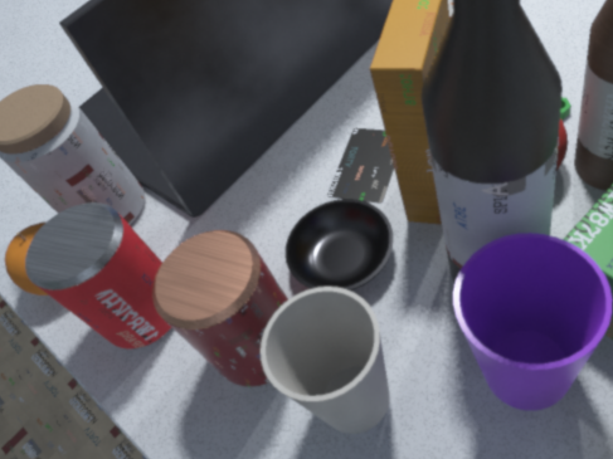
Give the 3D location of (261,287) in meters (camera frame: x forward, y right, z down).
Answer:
(0.396, -0.029, 0.037)

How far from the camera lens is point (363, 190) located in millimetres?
545

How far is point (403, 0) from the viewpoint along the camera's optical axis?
1.345 ft

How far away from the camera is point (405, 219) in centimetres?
51.5

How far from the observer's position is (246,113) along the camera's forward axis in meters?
0.556

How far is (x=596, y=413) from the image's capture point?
1.262 ft

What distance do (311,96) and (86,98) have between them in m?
0.291

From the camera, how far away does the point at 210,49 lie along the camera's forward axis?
48.6 centimetres

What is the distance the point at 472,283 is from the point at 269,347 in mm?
130

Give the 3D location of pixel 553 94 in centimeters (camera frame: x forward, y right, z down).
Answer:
(29.8, 12.7, -6.9)

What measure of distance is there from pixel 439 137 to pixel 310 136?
294 millimetres

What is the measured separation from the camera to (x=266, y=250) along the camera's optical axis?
53.8cm

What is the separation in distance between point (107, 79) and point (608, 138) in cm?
36.3

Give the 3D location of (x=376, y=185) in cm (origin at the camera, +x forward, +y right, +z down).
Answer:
(54.4, 6.4, -4.0)

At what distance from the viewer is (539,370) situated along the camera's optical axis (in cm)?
30.8

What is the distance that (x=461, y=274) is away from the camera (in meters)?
0.350
